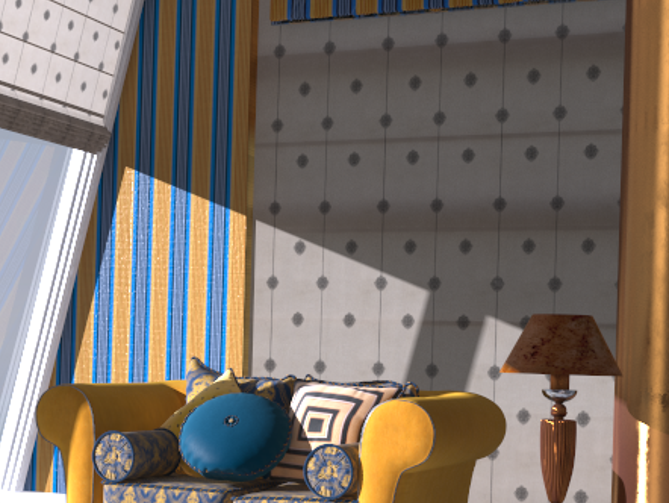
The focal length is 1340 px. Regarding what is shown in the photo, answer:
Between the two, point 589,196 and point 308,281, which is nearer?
point 589,196

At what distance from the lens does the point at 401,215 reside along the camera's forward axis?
747 cm

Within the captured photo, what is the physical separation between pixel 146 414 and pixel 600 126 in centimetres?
284

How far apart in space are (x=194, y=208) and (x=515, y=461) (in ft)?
7.83

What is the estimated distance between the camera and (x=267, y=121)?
25.7ft

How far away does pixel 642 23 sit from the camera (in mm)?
5316

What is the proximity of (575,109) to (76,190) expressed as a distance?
2.99 m

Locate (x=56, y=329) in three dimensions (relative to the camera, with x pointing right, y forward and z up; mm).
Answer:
(-1695, 8123, -475)

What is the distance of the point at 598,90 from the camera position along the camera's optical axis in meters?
7.13

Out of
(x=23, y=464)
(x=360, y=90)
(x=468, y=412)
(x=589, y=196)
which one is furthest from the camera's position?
(x=23, y=464)

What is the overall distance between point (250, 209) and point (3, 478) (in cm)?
227

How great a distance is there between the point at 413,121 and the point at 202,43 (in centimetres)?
141

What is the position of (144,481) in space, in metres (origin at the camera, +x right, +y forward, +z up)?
(-0.80, 5.59, -0.97)

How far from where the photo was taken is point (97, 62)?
25.9 ft

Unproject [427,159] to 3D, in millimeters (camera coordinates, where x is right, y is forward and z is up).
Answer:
(507, 7443, 497)

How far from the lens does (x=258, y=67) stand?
25.8 ft

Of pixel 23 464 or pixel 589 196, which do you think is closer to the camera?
pixel 589 196

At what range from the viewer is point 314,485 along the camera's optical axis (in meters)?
5.20

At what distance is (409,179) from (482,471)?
1648mm

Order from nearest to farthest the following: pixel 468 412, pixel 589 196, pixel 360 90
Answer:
pixel 468 412
pixel 589 196
pixel 360 90

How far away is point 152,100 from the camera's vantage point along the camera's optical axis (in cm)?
808

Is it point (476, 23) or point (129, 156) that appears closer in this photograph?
point (476, 23)

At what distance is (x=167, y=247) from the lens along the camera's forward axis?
7961 mm
